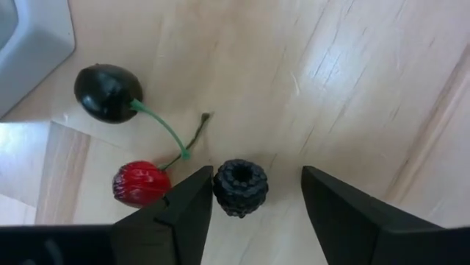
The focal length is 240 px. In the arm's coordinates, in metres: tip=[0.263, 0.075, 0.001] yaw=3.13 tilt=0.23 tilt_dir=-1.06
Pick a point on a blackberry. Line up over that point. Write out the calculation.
Blackberry: at (241, 187)
Where the gripper would land: (259, 176)
Gap right in the picture ≈ -0.008 m
Gap up in the picture ≈ -0.003 m
Picture right, in the arm's axes = (cos(yaw), sin(yaw)) = (cos(3.13), sin(3.13)) = (-1.000, 0.012)
Picture up, in the arm's axes = (-sin(yaw), cos(yaw)) = (-0.012, -1.000)
Move = gap right × picture right + gap up × picture up = -0.008 × (-1.000, 0.012) + (-0.003) × (-0.012, -1.000) = (0.008, 0.003) m
Target = tip + move = (0.263, 0.075) + (0.008, 0.003) = (0.271, 0.078) m
Distance to move = √(0.008² + 0.003²) = 0.009 m
Lined up before the move (within 0.02 m)? 0.009 < 0.02, so yes
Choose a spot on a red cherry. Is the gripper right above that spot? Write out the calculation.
Red cherry: at (141, 182)
Where the gripper would land: (259, 176)
Gap right in the picture ≈ -0.054 m
Gap up in the picture ≈ -0.003 m
Picture right, in the arm's axes = (cos(yaw), sin(yaw)) = (cos(3.13), sin(3.13)) = (-1.000, 0.012)
Picture up, in the arm's axes = (-sin(yaw), cos(yaw)) = (-0.012, -1.000)
Move = gap right × picture right + gap up × picture up = -0.054 × (-1.000, 0.012) + (-0.003) × (-0.012, -1.000) = (0.054, 0.002) m
Target = tip + move = (0.263, 0.075) + (0.054, 0.002) = (0.317, 0.077) m
Distance to move = √(0.054² + 0.002²) = 0.054 m
Lined up (within 0.02 m)? 0.054 ≥ 0.02, so no
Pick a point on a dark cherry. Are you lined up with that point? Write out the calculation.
Dark cherry: at (107, 93)
Where the gripper would land: (259, 176)
Gap right in the picture ≈ -0.062 m
Gap up in the picture ≈ 0.038 m
Picture right, in the arm's axes = (cos(yaw), sin(yaw)) = (cos(3.13), sin(3.13)) = (-1.000, 0.012)
Picture up, in the arm's axes = (-sin(yaw), cos(yaw)) = (-0.012, -1.000)
Move = gap right × picture right + gap up × picture up = -0.062 × (-1.000, 0.012) + 0.038 × (-0.012, -1.000) = (0.062, -0.039) m
Target = tip + move = (0.263, 0.075) + (0.062, -0.039) = (0.325, 0.036) m
Distance to move = √(0.062² + (-0.039)²) = 0.073 m
Lined up (within 0.02 m)? 0.073 ≥ 0.02, so no
